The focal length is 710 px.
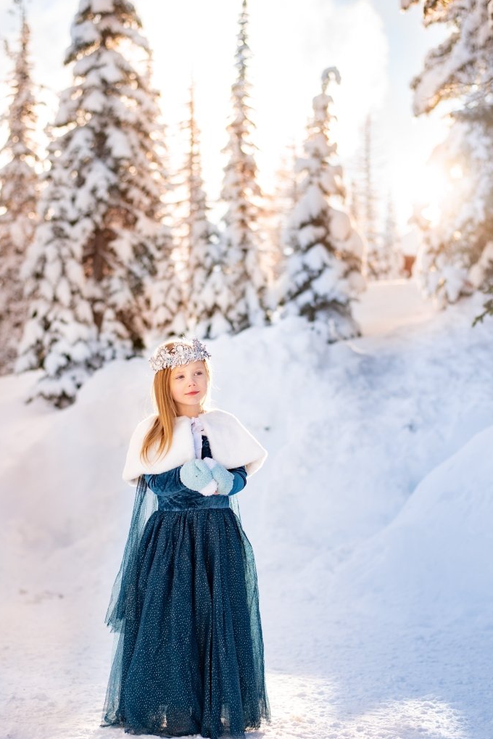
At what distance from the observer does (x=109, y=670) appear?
6.24 m

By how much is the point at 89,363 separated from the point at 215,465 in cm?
1319

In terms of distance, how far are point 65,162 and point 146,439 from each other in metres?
14.5

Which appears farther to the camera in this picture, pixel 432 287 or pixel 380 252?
pixel 380 252

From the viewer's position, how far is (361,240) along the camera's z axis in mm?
17615

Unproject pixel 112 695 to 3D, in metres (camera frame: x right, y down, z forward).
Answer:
(-0.84, 2.06, 4.41)

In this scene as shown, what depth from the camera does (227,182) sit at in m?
23.0

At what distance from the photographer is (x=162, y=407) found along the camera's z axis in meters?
4.60

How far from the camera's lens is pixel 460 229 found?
16002mm

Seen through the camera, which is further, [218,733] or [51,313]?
[51,313]

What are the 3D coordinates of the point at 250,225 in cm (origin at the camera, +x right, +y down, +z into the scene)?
(13, -464, 2303)

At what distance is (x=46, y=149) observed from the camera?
17803 mm

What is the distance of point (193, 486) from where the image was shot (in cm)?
429

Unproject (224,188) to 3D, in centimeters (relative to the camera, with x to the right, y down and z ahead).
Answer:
(-72, -583, 2307)

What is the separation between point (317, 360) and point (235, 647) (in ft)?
34.7

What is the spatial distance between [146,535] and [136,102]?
15.9m

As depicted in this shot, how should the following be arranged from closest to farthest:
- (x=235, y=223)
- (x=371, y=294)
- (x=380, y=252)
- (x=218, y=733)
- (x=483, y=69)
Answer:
(x=218, y=733)
(x=483, y=69)
(x=235, y=223)
(x=371, y=294)
(x=380, y=252)

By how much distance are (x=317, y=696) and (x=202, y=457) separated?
2.05m

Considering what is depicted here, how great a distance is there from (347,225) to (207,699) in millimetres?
14525

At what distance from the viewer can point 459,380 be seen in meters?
13.5

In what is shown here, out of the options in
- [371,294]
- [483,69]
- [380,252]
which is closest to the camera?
[483,69]

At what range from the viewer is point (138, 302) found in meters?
18.3

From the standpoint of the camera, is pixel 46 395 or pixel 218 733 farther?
pixel 46 395
